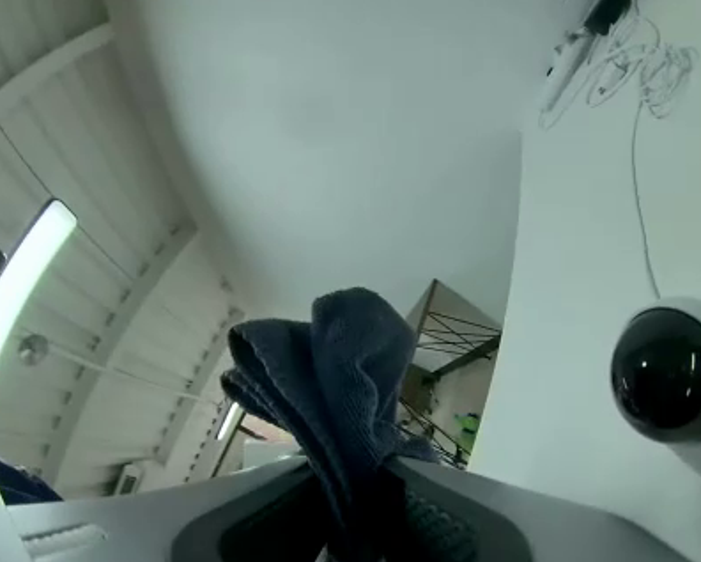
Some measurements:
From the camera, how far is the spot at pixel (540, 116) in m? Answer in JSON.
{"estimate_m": 0.60}
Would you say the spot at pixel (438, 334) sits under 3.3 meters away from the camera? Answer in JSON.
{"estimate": true}
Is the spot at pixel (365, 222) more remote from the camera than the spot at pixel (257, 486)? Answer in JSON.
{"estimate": true}
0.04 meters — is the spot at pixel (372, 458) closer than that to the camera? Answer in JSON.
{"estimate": false}
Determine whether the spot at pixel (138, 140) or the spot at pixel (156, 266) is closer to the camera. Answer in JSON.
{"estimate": "spot at pixel (138, 140)"}
